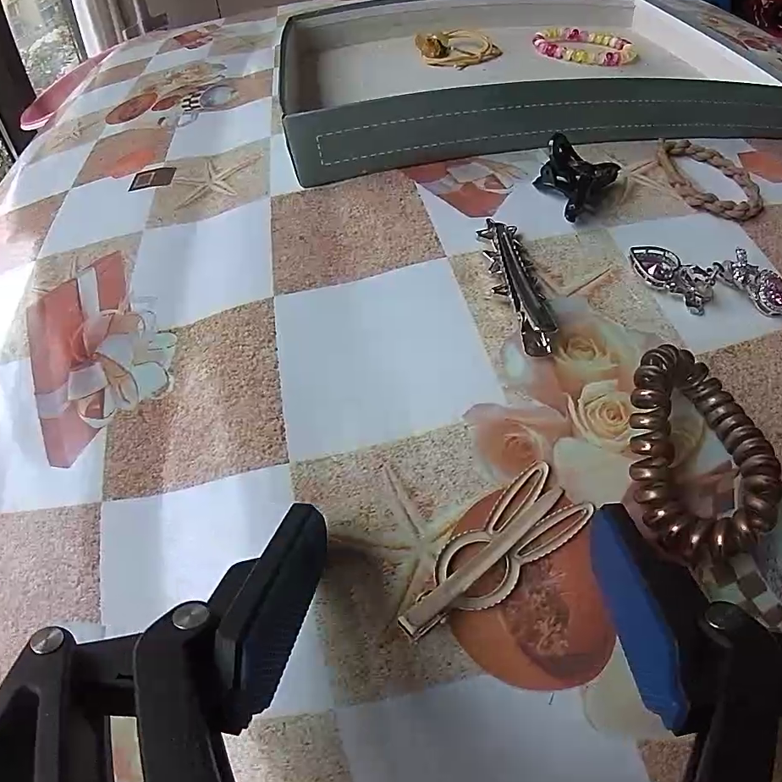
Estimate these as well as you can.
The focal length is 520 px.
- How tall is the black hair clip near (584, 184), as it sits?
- approx. 0.8 in
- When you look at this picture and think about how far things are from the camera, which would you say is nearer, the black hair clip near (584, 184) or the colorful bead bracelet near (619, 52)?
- the black hair clip
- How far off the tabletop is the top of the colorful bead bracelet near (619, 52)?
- approx. 0.6 in
